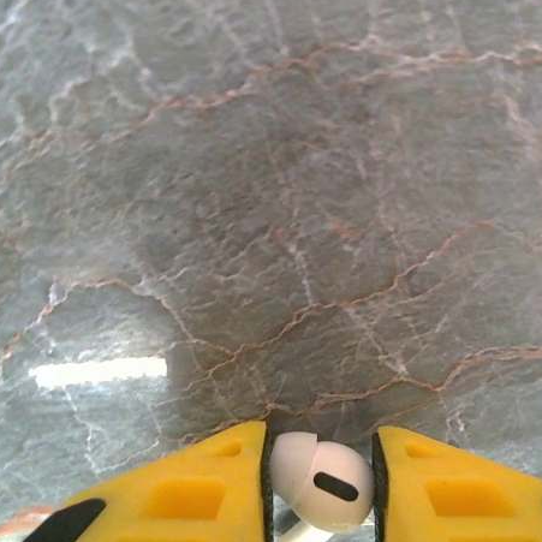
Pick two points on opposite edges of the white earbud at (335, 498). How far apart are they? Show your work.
Physical span ≈ 1.7 cm
Edges: (280, 498), (371, 498)
Apparent span = 371 - 280 = 91 px
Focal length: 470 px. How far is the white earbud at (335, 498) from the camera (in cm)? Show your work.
Depth = focal length · physical span / apparent span = 470 · 1.7 / 91 = 8.8 cm
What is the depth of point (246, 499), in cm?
6.4
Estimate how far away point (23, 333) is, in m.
0.083
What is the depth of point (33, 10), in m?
0.067
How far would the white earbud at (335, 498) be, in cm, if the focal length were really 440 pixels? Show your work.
Depth = focal length · physical span / apparent span = 440 · 1.7 / 91 = 8.2 cm
